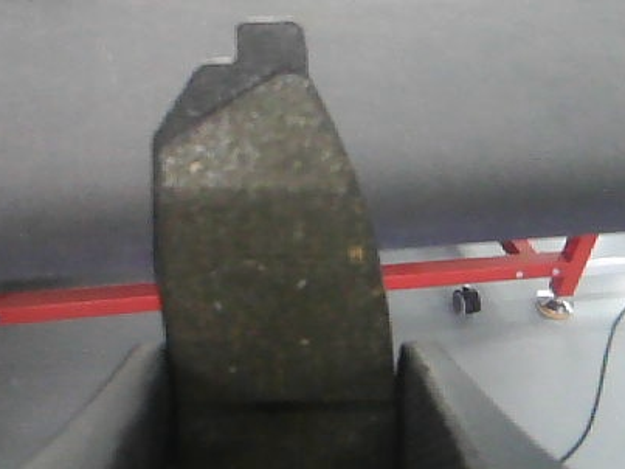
pixel <557, 412> camera distance	1555 mm
pixel <610, 395> observed depth	1606 mm
pixel <236, 303> depth (from camera)	105 mm
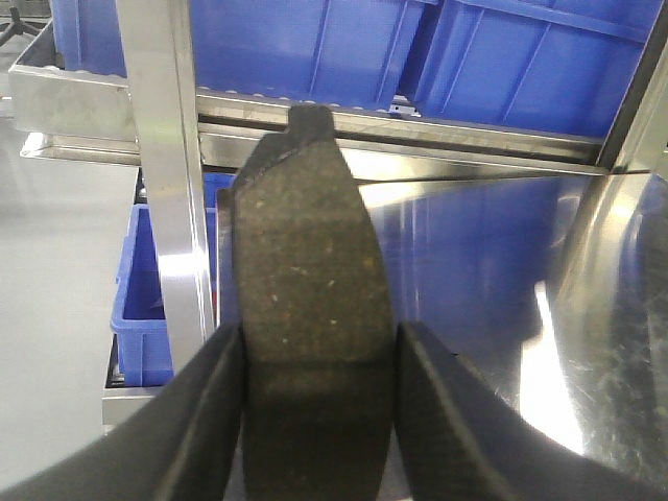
pixel <506, 378> camera distance	404 mm
pixel <372, 474> observed depth	116 mm
pixel <49, 396> depth (from camera)	1308 mm
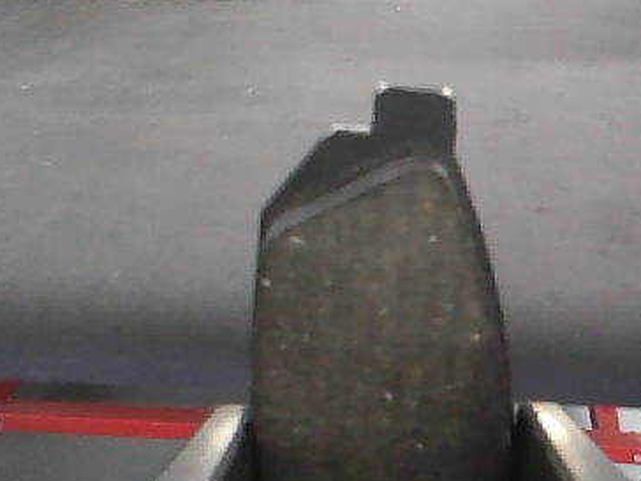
pixel <372, 273> camera distance	113 mm
pixel <469, 233> observed depth	113 mm
pixel <390, 453> depth (from camera)	111 mm
